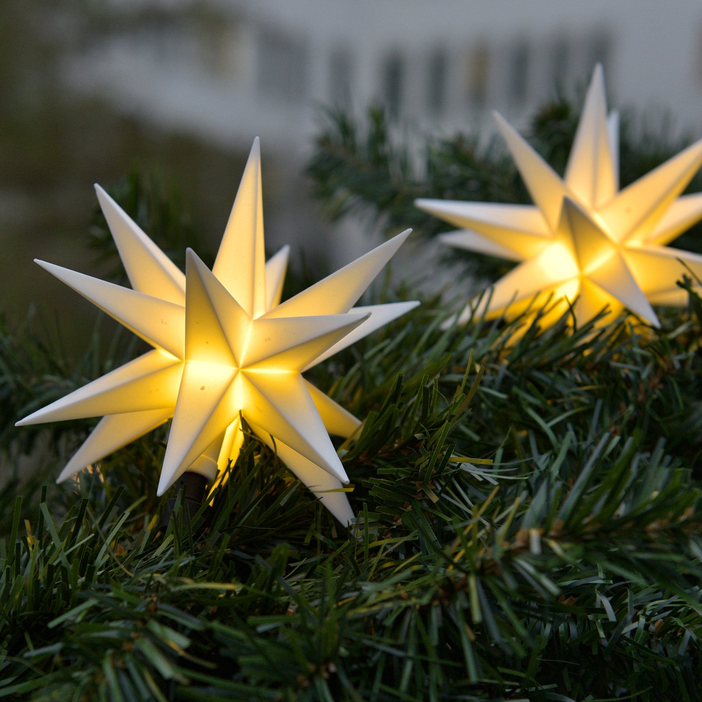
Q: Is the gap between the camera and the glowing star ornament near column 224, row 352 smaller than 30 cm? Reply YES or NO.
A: YES
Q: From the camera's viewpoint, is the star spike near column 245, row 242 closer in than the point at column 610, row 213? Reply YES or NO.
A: YES
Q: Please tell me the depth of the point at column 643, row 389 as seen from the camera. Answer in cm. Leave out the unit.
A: 29.3
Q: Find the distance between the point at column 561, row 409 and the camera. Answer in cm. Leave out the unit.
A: 29.3
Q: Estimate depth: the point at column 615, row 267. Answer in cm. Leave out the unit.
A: 31.1
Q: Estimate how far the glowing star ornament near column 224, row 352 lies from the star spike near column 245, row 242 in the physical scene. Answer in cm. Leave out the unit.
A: 3.7
